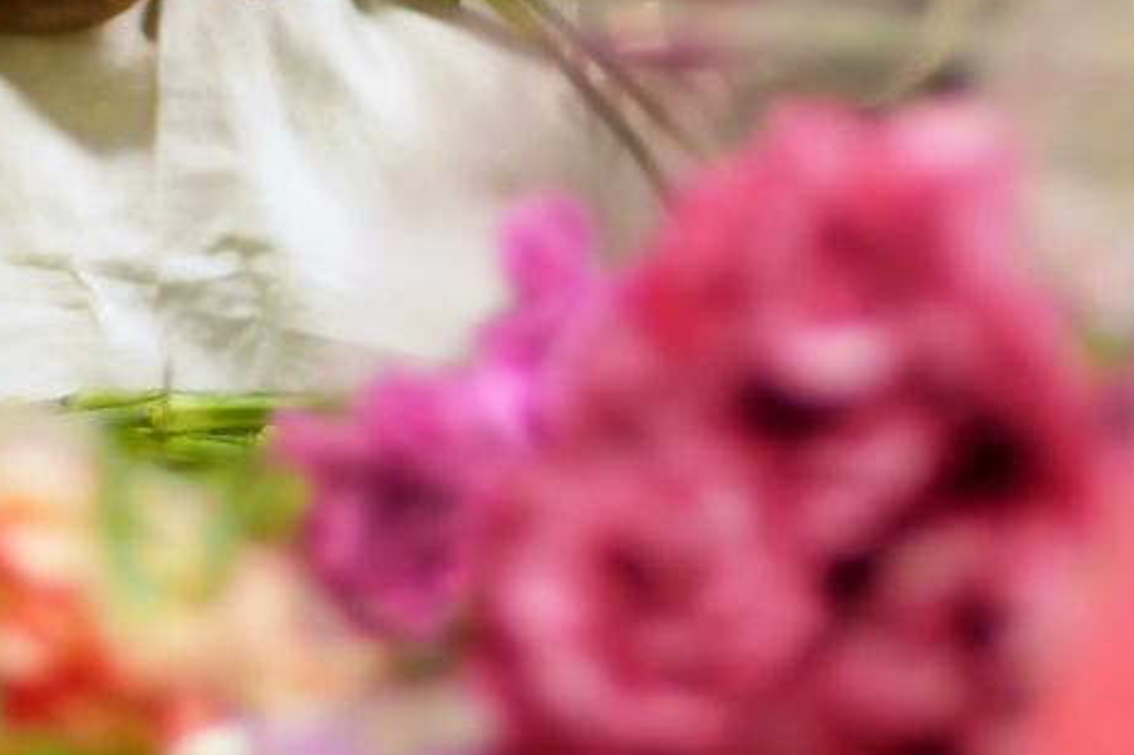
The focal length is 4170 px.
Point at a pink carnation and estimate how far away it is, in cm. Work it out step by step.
Pixel: (441, 443)
Edge pixels: (340, 603), (584, 215)
Span in pixels = √((584 − 340)² + (603 − 215)²) = 458 px
Real span ≈ 7.4 cm
Depth = focal length × real span ÷ span in pixels = 4170 × 7.4 ÷ 458 = 67.4 cm
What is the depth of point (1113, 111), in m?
0.679
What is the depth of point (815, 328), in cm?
63.6
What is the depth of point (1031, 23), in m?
0.687
